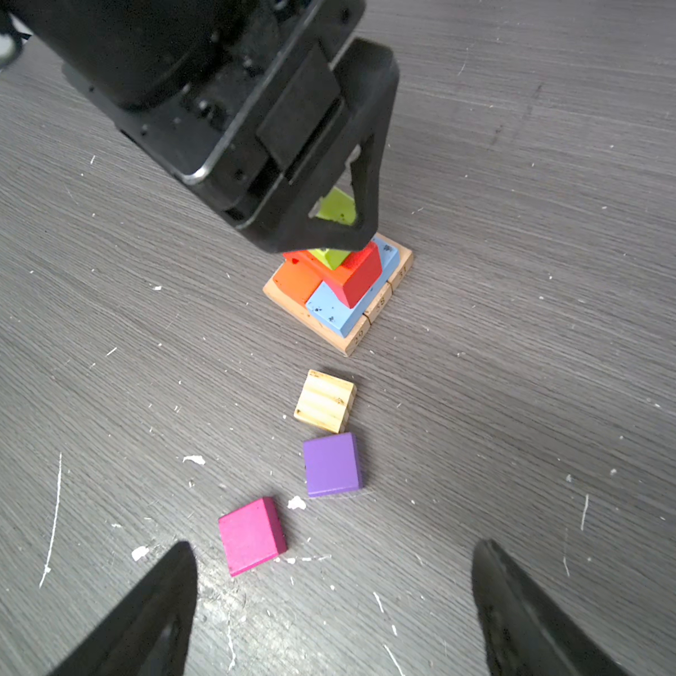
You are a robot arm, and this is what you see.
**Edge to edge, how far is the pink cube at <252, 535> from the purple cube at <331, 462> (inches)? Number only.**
0.9

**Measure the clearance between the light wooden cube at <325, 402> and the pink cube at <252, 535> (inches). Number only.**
1.8

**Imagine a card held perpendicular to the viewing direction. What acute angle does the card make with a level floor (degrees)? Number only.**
25

